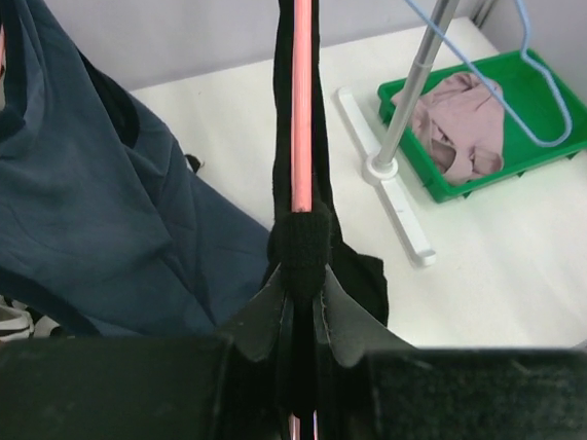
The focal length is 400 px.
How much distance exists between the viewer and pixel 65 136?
1.209 feet

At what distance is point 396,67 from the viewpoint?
835mm

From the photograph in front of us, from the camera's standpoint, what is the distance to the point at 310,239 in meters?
0.104

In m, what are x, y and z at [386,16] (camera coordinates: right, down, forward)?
(0.200, -0.439, 0.852)

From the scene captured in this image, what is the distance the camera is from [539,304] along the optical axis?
0.617 meters

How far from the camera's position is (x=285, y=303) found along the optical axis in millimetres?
98

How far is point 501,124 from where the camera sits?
0.753 metres

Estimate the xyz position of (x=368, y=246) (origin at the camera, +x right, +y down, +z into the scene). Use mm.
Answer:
(120, 42, 642)

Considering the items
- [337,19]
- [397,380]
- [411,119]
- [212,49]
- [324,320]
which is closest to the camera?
[397,380]

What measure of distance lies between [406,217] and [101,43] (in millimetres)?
580

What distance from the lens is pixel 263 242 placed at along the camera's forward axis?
0.593 metres

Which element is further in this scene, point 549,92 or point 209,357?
point 549,92

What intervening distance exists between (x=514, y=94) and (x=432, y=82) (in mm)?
205

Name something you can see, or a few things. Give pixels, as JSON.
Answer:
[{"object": "pink hanger", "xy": [300, 89]}]

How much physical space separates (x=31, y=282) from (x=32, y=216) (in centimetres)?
5.4

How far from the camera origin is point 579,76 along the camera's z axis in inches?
30.68

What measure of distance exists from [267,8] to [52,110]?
0.501 metres

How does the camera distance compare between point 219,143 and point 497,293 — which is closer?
point 497,293
